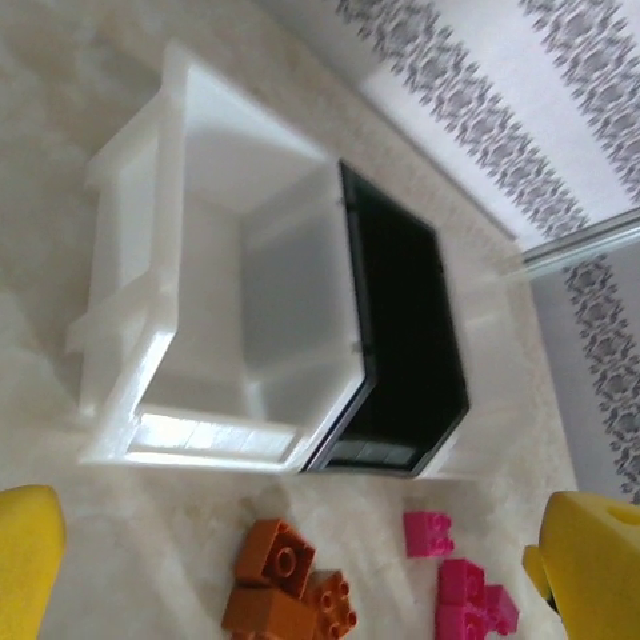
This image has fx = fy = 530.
Q: If the arm must stay on the far side of the pink lego at [427, 527] from the orange lego at [275, 559], which side of the pink lego at [427, 527] should it be on, left or right?
A: Right.
Q: Is the list [the pink lego at [427, 527], the orange lego at [275, 559]] already sorted by image x from largest to smallest, with x growing rightward?
A: Yes.
